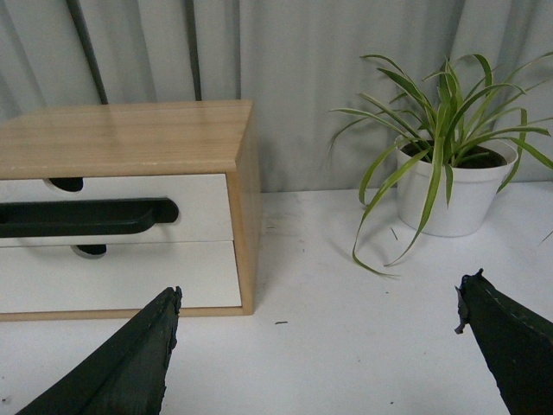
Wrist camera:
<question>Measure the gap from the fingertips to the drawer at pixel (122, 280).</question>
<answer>0.365 m</answer>
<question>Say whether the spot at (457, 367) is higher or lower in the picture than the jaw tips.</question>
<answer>lower</answer>
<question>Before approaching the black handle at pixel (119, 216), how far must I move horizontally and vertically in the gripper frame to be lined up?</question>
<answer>left 0.162 m, down 0.102 m</answer>
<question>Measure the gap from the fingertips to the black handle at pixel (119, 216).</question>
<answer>0.285 m</answer>
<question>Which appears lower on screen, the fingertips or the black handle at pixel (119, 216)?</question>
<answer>the fingertips</answer>
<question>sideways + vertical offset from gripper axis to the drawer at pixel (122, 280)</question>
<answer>left 0.192 m, down 0.204 m</answer>
